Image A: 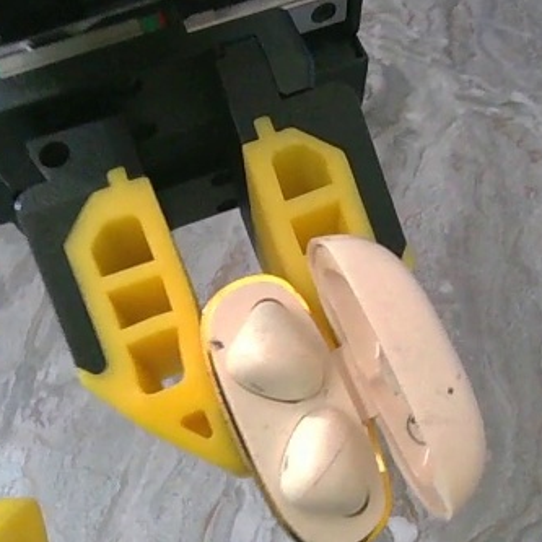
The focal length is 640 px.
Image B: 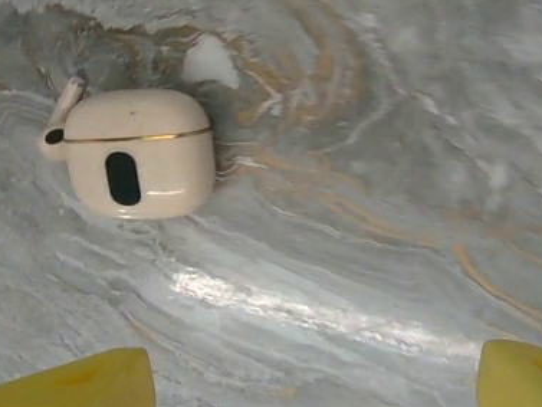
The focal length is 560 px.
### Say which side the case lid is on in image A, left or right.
right

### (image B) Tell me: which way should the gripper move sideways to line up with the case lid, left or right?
left

